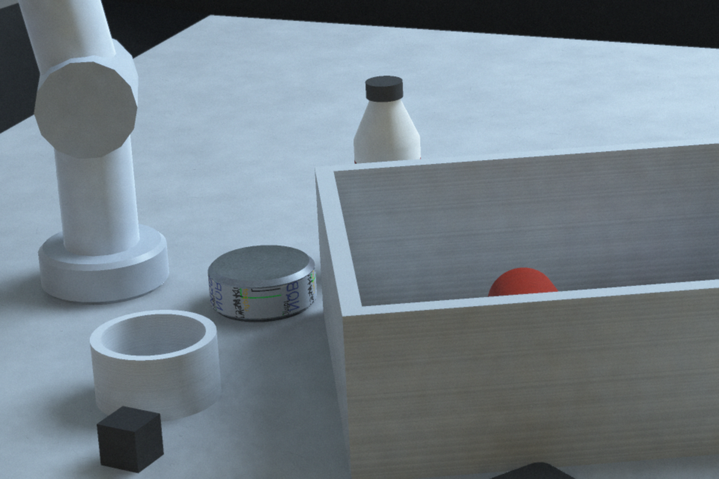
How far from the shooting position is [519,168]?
1.68 meters

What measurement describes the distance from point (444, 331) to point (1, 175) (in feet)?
2.56

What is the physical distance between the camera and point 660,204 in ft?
5.58

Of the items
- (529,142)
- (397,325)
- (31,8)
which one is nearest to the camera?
(397,325)

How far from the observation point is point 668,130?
2.10 meters

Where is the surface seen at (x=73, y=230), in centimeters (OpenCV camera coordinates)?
(-23.1, -0.8, 176.3)

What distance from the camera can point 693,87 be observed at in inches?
87.64

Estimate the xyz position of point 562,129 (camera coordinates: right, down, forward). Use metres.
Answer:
(0.197, -0.106, 2.120)

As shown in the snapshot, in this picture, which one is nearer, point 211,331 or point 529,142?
point 211,331

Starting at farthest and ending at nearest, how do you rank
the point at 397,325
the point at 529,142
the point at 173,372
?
the point at 529,142 → the point at 173,372 → the point at 397,325

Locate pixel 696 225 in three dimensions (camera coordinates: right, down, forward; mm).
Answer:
(263, -11, 1709)

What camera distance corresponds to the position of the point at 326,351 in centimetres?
164.9

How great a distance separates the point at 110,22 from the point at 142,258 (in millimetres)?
3724

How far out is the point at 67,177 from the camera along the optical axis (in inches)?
68.77

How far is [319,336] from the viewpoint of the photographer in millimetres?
1677

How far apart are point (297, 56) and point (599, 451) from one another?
1041 mm

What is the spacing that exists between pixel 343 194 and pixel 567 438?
32.2cm

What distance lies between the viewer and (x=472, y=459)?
1445mm

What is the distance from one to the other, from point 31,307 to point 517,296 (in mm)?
501

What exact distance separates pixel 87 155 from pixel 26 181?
13.77 inches

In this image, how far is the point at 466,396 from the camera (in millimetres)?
1428

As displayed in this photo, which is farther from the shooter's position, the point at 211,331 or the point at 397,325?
the point at 211,331
